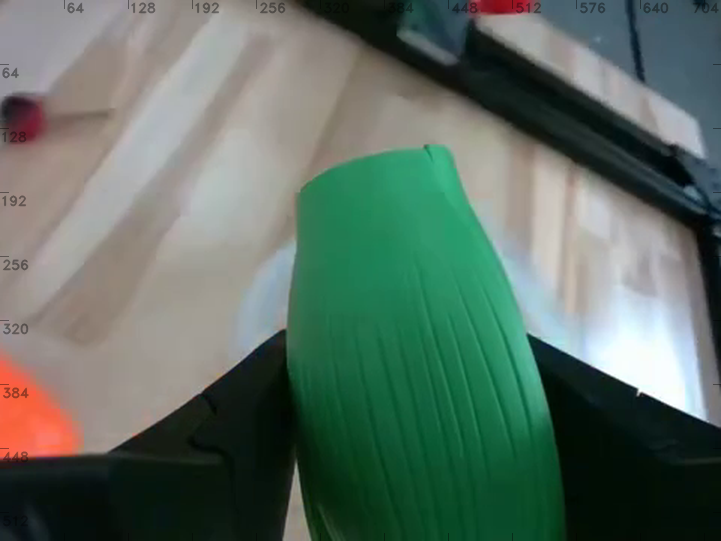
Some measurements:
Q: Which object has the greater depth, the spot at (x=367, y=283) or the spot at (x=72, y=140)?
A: the spot at (x=72, y=140)
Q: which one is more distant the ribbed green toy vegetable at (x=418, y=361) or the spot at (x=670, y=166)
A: the spot at (x=670, y=166)
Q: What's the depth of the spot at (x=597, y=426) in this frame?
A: ~70 mm
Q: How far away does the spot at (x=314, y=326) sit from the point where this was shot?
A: ~82 mm
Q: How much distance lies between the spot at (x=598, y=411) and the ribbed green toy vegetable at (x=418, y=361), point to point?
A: ~27 mm
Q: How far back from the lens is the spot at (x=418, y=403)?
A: ~71 mm
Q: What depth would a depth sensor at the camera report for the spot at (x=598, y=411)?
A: ~70 mm
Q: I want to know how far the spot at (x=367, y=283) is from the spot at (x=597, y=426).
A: ~40 mm
